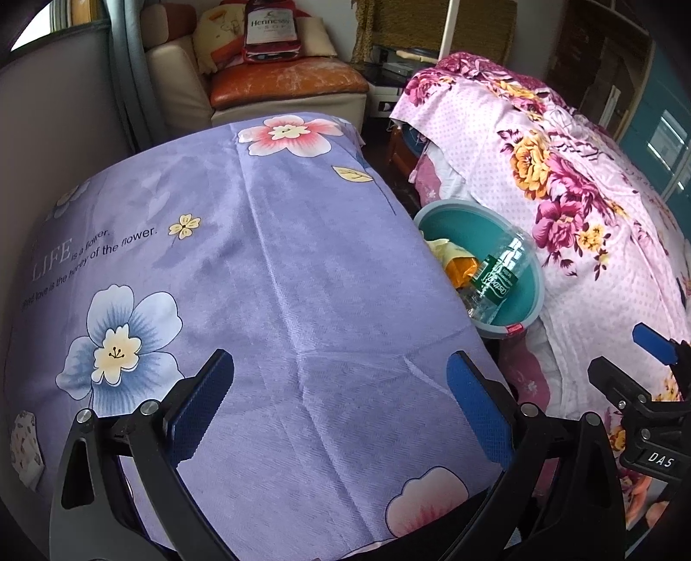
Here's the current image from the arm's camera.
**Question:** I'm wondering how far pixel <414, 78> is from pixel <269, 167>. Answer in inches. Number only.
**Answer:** 23.1

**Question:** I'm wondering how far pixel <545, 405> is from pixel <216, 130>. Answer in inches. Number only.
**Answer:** 33.3

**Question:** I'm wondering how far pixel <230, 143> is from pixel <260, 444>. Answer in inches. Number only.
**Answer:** 15.6

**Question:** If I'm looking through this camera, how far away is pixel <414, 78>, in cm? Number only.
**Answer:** 56.7

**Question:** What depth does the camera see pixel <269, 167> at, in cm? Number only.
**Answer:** 31.0

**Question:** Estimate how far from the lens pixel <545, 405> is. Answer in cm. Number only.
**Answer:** 39.1

